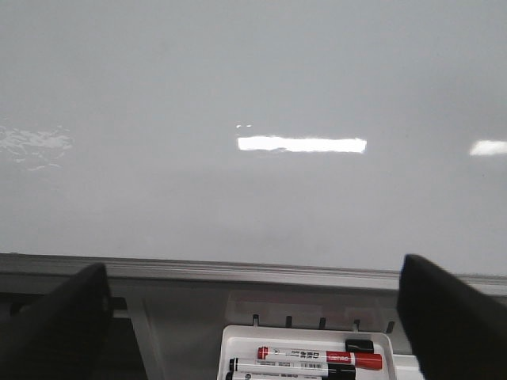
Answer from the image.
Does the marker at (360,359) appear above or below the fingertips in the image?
In the image, the marker at (360,359) is below the fingertips.
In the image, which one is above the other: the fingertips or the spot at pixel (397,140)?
In the image, the spot at pixel (397,140) is above the fingertips.
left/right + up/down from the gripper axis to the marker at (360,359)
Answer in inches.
You'd move 4.8 inches right and 11.0 inches down.
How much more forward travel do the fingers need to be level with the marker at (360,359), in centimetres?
25.0 centimetres in the pointing direction.
